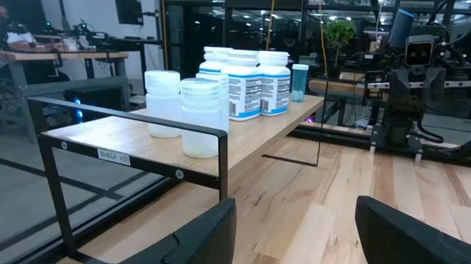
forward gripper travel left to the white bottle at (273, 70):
291 millimetres
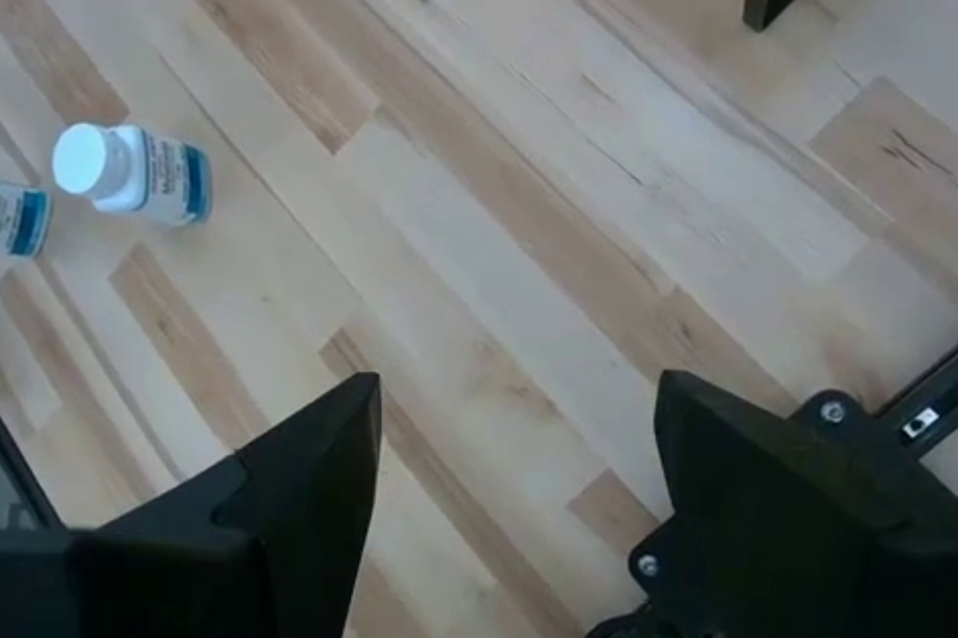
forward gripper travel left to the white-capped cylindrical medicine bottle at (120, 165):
264 millimetres
